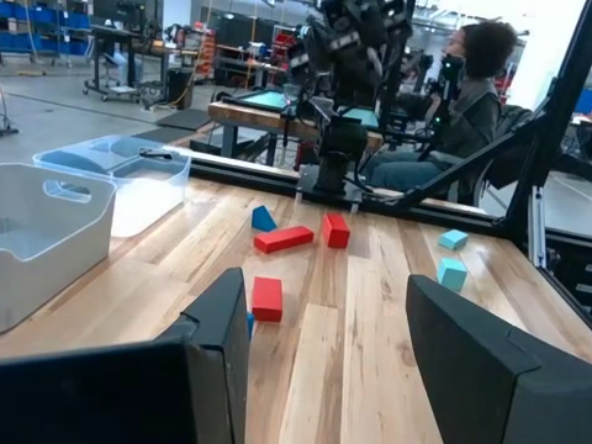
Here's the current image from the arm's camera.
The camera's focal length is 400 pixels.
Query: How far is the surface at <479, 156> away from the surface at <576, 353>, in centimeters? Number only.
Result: 39.5
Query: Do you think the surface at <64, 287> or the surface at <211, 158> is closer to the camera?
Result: surface at <64, 287>
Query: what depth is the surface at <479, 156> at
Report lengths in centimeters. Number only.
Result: 71.6
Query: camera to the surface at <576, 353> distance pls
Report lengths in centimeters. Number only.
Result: 43.0
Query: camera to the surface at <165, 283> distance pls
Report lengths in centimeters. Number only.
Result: 44.1
